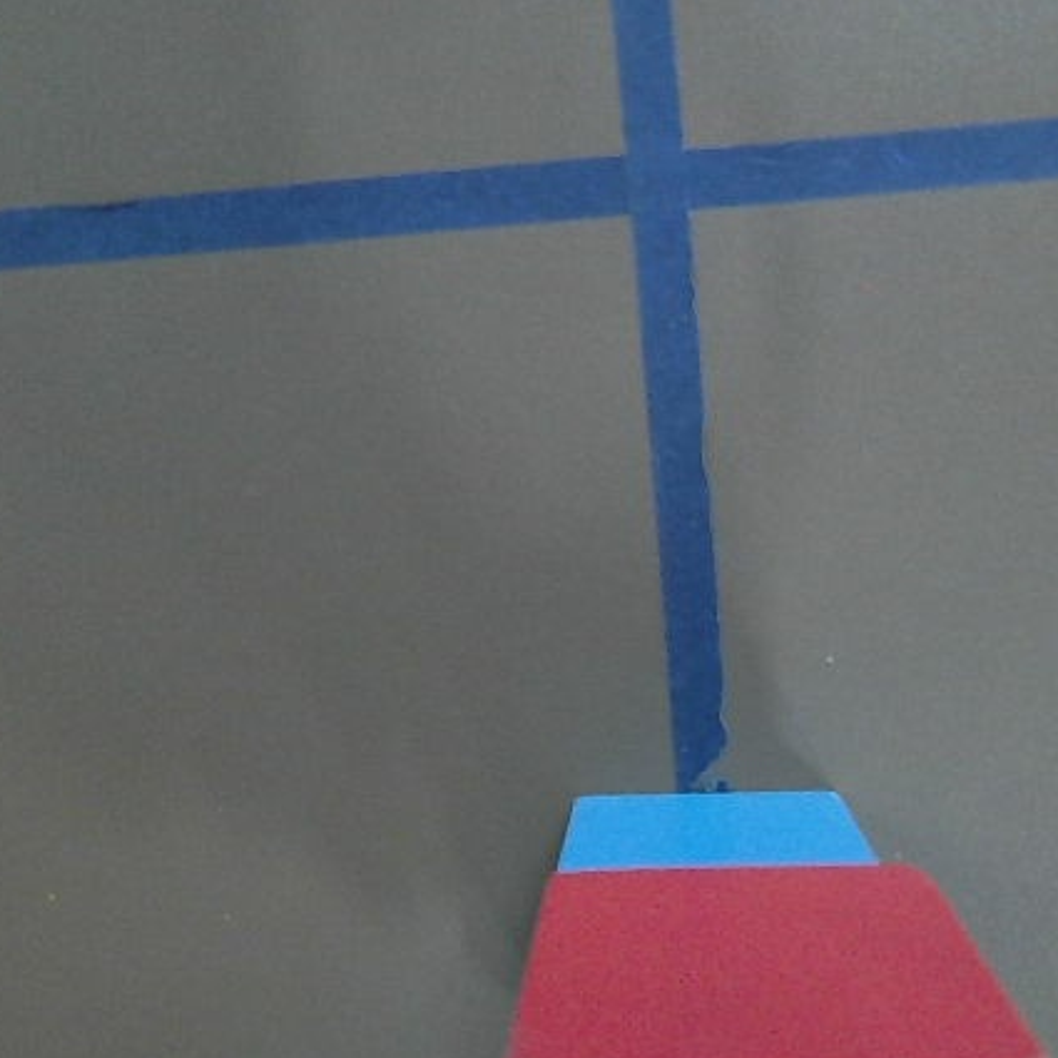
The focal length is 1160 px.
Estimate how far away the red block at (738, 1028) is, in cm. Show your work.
Real span: about 5.1 cm
Opposite edges: (516, 1028), (1026, 1028)
Span in the image = 1026 - 516 = 510 px
Depth = focal length * real span / span in the image = 1160 * 5.1 / 510 = 11.6 cm
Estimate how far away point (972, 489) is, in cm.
20.4
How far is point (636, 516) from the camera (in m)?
0.204
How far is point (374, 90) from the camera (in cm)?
19.7
